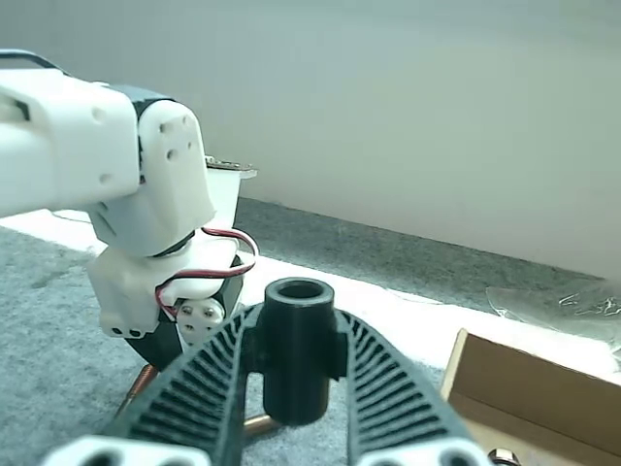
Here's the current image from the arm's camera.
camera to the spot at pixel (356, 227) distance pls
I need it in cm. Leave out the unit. 48.2
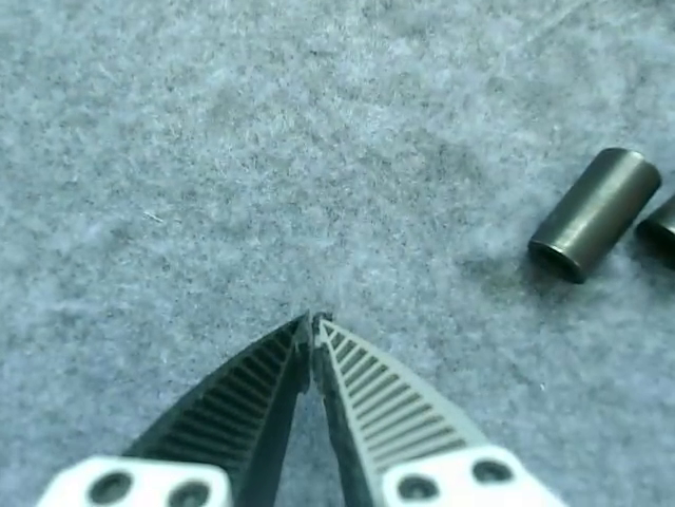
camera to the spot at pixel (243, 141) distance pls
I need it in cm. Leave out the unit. 14.4
